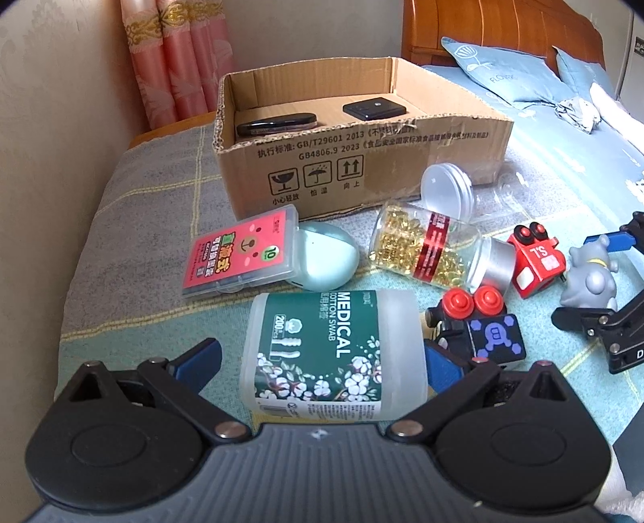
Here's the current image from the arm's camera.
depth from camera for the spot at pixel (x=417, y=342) I'd estimate 12.5cm.
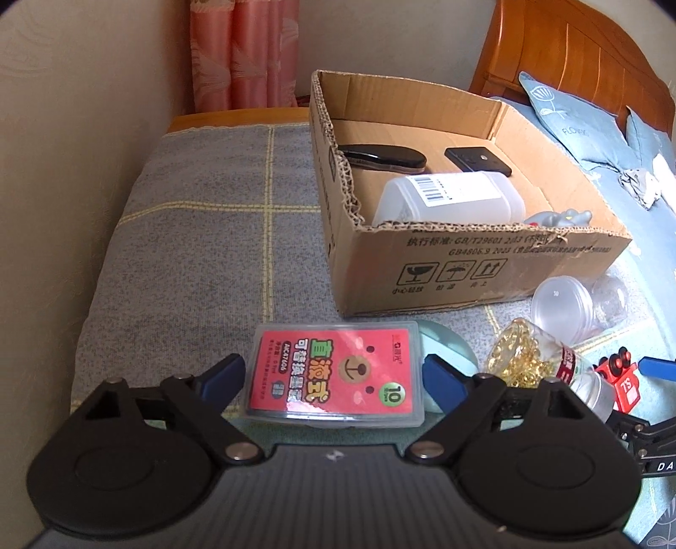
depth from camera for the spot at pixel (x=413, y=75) I'd estimate 101.6cm.
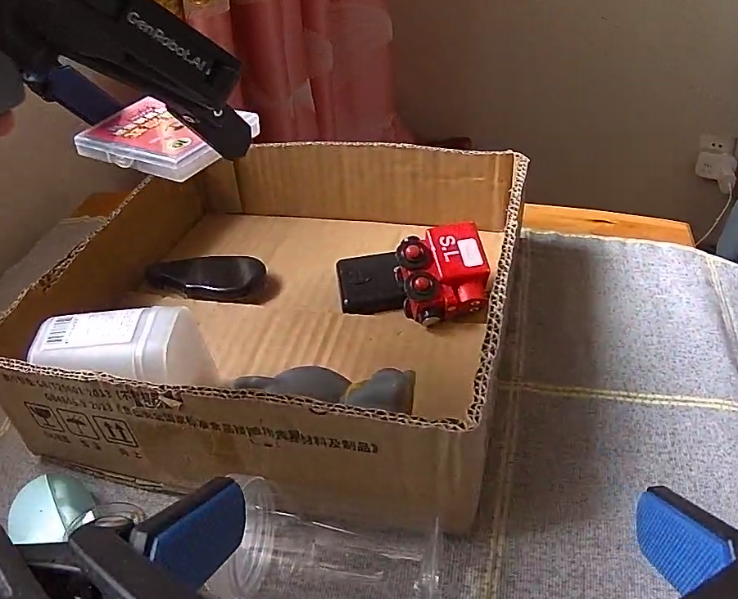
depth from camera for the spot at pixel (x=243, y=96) I'd estimate 68.6cm.
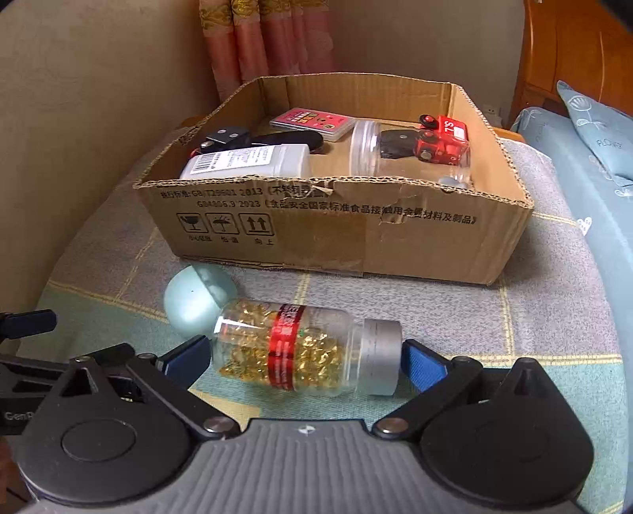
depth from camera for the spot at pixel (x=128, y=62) I'd estimate 29.7cm.
